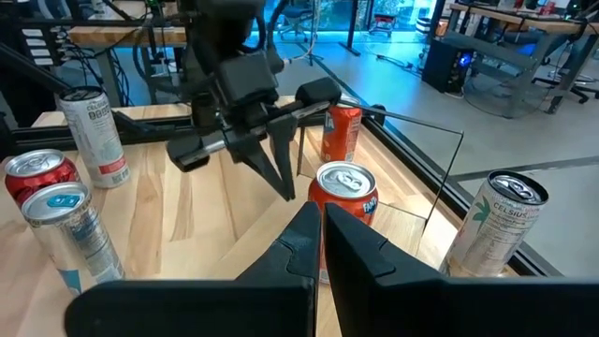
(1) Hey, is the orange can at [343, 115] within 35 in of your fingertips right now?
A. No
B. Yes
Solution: B. Yes
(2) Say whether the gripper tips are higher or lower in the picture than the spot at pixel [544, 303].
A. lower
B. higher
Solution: B. higher
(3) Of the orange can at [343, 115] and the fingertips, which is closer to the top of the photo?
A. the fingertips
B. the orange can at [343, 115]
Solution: B. the orange can at [343, 115]
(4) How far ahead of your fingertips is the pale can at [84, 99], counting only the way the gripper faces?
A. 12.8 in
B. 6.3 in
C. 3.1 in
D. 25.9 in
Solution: A. 12.8 in
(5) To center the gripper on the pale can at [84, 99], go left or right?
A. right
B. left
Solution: B. left
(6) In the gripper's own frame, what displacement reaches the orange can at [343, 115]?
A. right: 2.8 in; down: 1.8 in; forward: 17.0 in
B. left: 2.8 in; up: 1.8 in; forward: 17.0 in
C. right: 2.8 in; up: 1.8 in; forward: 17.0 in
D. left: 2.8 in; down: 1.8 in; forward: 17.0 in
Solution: A. right: 2.8 in; down: 1.8 in; forward: 17.0 in
